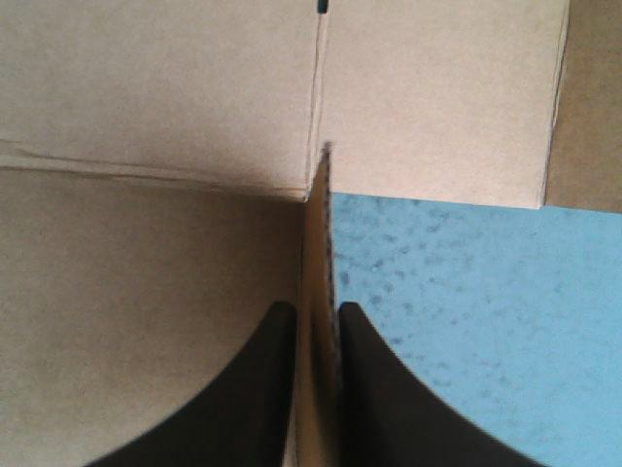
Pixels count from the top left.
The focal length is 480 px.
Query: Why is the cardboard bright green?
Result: The cardboard isn't green; it's brown.
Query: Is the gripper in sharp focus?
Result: No, it's blurry.
Query: how far apart the surface at (226, 160) and the box located at (146, 87)
Roughly is fine.
Result: about 0.03 m
Query: please estimate depth for the surface at (226, 160)
Roughly is fine.
Result: about 0.17 m
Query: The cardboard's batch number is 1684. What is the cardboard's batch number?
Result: The cardboard's batch number is 1684.
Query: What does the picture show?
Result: A close-up of brown cardboard panels, one standing edge-on between dark gripper fingers, with a speckled blue surface to the right.
Query: How far from the surface at (501, 245) is the surface at (404, 220)? Roughly is fine.
Result: about 0.05 m
Query: Would you say the box located at (146, 87) lies more than 0.11 m from where the camera is?
Result: yes
